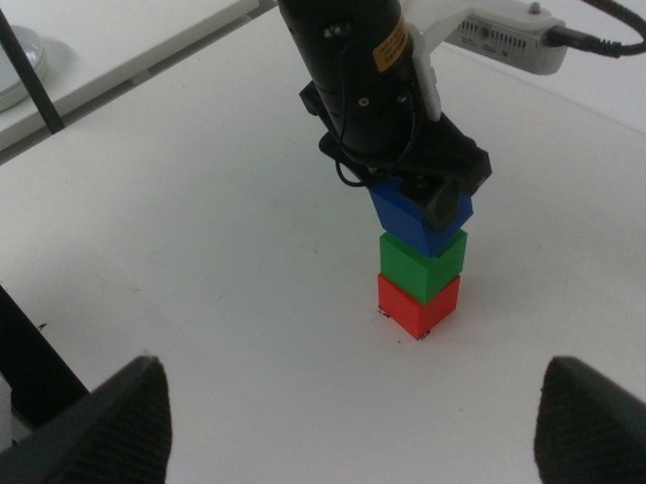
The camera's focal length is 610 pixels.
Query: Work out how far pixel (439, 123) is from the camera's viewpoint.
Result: 345 mm.
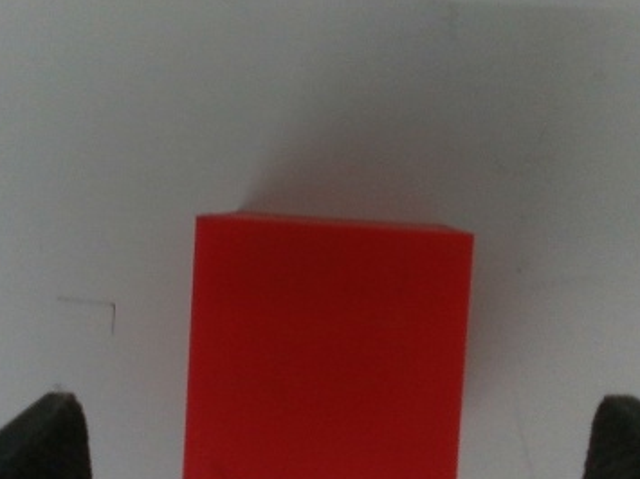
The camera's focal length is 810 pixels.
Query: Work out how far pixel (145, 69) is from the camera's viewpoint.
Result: 189 mm.
